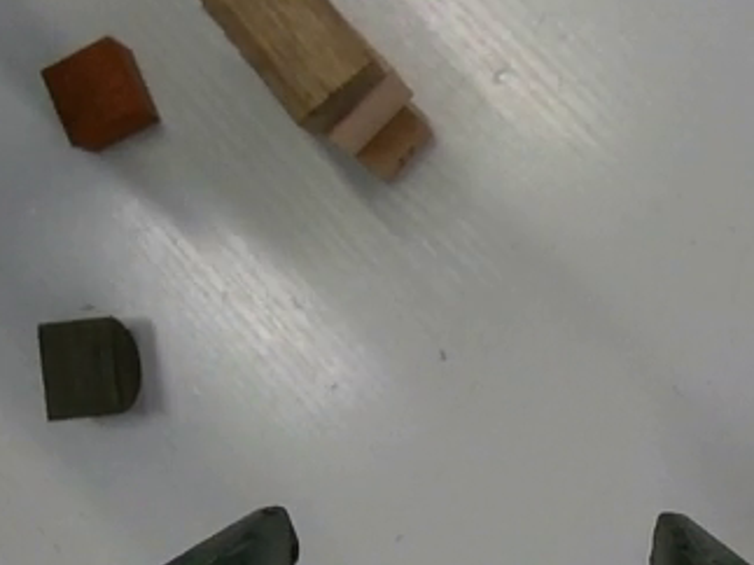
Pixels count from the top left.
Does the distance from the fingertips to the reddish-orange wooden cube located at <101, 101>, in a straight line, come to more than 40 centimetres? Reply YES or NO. NO
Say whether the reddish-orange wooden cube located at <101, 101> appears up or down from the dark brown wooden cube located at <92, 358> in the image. up
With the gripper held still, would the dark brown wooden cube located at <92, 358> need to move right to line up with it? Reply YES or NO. YES
